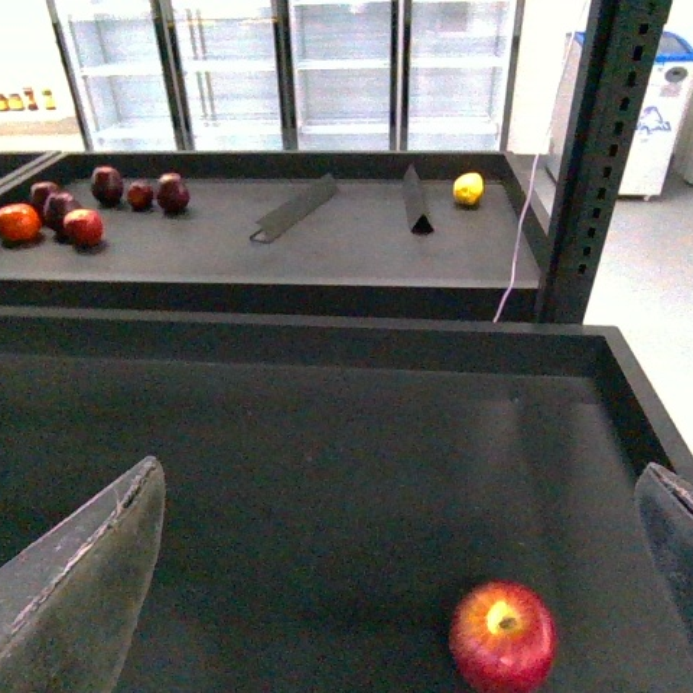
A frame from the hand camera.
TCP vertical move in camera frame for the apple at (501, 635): Down
